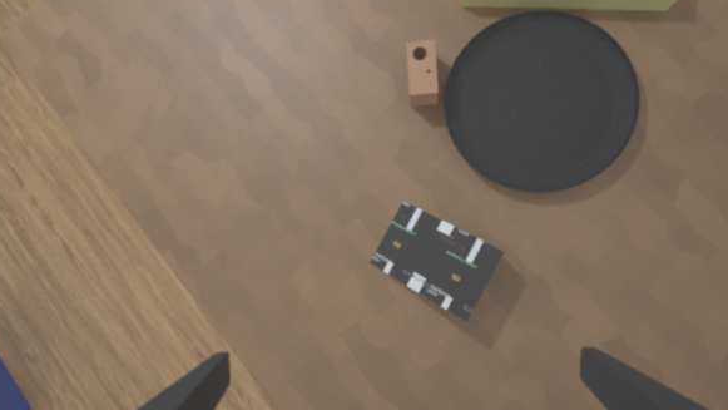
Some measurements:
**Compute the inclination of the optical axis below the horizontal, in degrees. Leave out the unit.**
80

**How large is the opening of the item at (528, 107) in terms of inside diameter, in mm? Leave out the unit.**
220

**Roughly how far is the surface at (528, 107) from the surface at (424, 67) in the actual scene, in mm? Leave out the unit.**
138

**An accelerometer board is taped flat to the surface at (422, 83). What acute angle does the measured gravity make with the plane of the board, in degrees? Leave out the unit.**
90

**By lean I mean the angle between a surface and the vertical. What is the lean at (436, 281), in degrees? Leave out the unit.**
73

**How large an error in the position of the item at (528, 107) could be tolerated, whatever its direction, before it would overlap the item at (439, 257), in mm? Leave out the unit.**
69

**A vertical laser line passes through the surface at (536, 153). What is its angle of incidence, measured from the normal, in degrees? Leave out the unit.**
0

